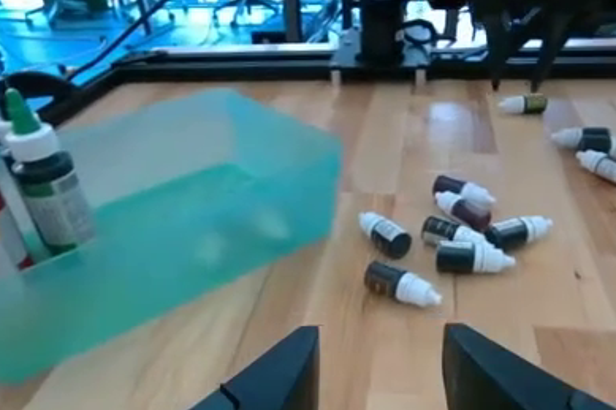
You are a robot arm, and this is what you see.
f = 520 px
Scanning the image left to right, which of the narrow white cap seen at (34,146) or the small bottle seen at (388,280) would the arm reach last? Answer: The small bottle
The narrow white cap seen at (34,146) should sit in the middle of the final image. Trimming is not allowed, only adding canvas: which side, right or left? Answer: Left
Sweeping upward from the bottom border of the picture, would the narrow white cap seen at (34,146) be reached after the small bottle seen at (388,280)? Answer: Yes
